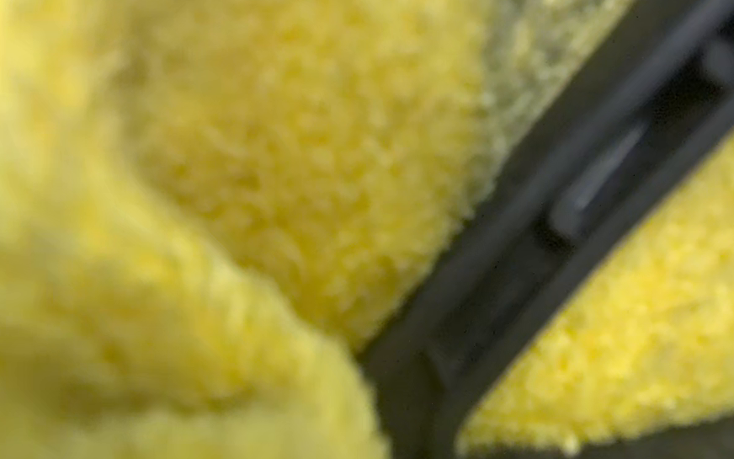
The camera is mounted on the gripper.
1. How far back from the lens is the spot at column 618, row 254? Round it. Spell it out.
Six centimetres
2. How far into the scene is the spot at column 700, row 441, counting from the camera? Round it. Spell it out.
Six centimetres
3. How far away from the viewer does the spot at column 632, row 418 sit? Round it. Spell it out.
Six centimetres
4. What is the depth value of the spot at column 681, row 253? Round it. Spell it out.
Six centimetres
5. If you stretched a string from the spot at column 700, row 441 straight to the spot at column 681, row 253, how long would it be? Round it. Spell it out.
Two centimetres
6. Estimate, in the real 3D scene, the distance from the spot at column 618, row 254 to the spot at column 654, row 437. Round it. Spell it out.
Two centimetres
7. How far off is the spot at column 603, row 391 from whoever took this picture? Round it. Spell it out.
Six centimetres
